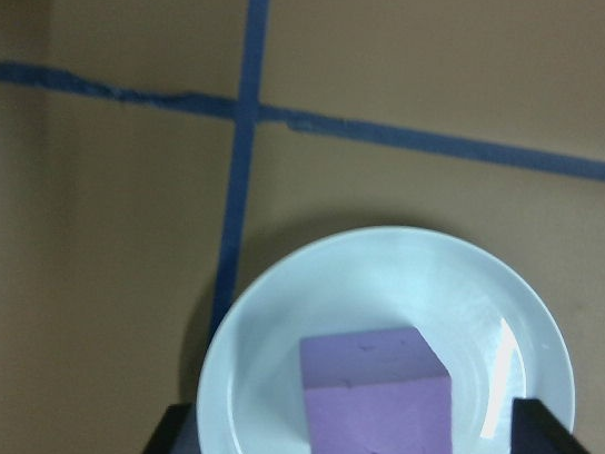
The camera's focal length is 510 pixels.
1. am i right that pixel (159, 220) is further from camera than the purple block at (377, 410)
yes
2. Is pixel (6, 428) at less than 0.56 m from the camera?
yes
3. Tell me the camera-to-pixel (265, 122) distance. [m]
About 0.250 m from the camera.
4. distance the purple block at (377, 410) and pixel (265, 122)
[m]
About 0.140 m apart.
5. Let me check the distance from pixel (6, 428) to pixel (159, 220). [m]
Looks like 0.138 m.
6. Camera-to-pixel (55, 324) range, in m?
Somewhere near 0.265 m.
